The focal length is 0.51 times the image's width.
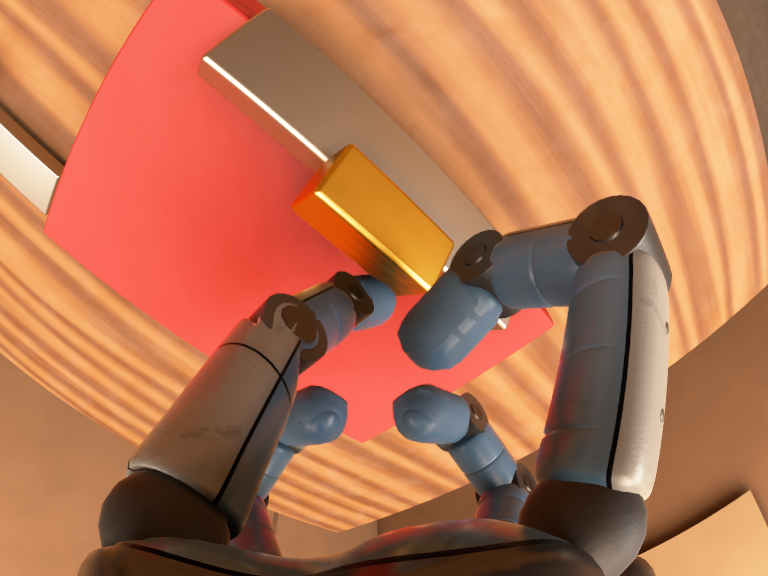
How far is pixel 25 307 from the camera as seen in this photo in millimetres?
314

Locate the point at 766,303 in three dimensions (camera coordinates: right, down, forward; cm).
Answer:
(153.0, 6.2, 101.4)

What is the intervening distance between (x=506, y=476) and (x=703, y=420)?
151.3cm

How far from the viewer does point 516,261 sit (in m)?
0.078

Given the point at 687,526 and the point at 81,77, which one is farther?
the point at 687,526

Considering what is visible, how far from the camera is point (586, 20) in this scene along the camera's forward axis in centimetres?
19.2

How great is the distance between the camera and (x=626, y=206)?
0.061m

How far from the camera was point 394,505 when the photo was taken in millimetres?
567

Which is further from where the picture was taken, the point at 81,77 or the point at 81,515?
the point at 81,515

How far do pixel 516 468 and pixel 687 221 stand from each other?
1.025 ft

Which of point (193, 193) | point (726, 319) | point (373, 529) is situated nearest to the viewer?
point (193, 193)

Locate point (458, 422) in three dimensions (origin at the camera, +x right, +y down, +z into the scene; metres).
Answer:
(0.023, 0.042, 0.114)

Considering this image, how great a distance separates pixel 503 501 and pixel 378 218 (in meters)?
0.097

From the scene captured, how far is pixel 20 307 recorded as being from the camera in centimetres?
31.4

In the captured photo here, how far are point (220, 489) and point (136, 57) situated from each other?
0.152 m

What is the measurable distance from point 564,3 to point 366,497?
0.641m

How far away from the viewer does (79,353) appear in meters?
0.355

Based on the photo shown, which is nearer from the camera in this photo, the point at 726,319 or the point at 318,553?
the point at 726,319

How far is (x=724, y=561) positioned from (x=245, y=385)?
1.463m

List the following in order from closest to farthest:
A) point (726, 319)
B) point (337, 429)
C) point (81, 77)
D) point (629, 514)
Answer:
point (629, 514), point (337, 429), point (81, 77), point (726, 319)

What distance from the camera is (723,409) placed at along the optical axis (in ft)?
3.224

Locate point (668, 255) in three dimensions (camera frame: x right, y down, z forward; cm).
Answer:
(27.3, -3.1, 30.3)

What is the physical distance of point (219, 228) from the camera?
15.5 centimetres
